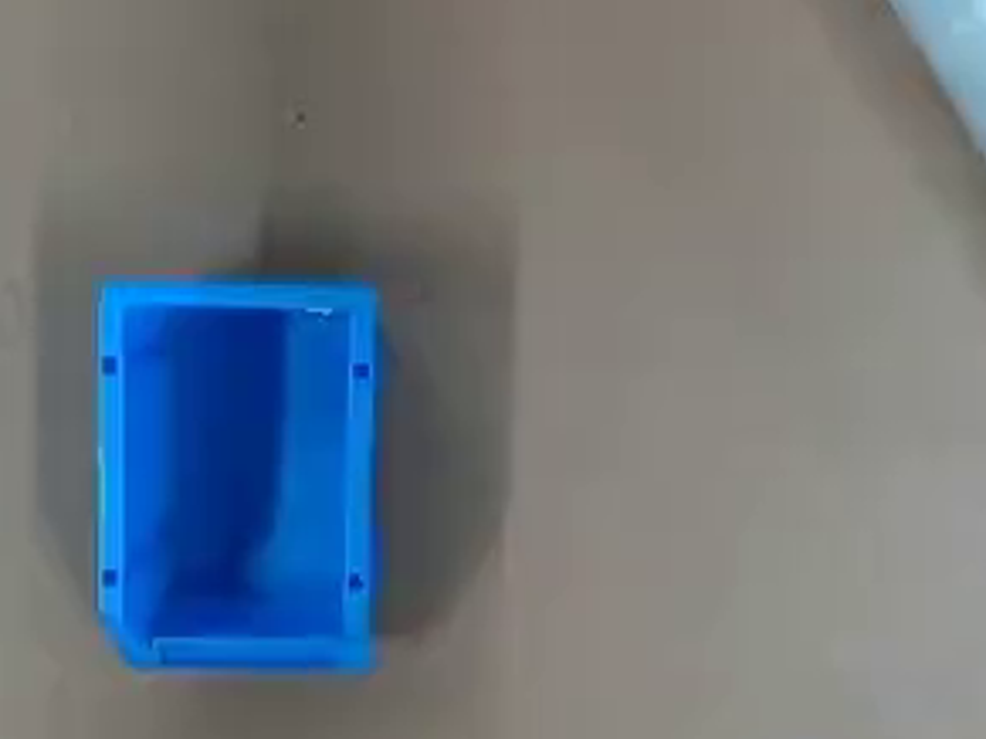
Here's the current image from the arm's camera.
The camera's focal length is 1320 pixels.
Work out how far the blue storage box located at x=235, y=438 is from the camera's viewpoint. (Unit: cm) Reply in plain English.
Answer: Measured from the camera, the blue storage box located at x=235, y=438 is 61.6 centimeters away.
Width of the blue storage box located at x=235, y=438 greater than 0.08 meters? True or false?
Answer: true
